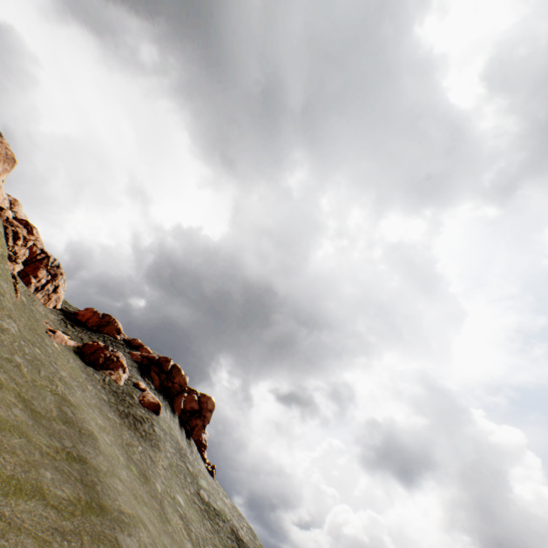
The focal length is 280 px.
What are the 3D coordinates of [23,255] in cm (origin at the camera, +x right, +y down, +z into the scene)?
(-2815, -204, 3099)

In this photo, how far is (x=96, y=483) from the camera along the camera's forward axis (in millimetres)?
12517

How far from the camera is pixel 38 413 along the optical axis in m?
13.8

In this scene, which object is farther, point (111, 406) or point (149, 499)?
point (111, 406)

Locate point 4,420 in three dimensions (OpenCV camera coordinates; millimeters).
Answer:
(-10660, 5786, 10919)

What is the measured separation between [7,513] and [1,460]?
211 centimetres

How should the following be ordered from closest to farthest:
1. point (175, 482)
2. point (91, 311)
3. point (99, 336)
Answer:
point (175, 482), point (99, 336), point (91, 311)

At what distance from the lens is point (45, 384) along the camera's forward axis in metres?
17.1

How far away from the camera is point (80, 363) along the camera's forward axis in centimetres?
2824

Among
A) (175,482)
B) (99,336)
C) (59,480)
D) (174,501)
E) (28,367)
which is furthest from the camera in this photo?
(99,336)

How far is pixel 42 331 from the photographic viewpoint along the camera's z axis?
26.2 m

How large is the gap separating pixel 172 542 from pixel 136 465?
6093 millimetres

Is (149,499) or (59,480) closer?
(59,480)

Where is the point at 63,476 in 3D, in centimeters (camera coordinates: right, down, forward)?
(-854, 816, 1119)

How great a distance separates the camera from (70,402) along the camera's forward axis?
17.9 metres

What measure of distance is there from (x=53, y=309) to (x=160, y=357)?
16084 millimetres

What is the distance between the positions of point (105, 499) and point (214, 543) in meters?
16.1

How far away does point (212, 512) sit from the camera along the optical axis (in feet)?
85.9

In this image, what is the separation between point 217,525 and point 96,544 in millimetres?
20889

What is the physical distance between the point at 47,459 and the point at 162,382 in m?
30.8

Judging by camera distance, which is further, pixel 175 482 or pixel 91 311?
pixel 91 311

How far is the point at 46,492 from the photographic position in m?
9.70

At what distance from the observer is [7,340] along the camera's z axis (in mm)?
16845
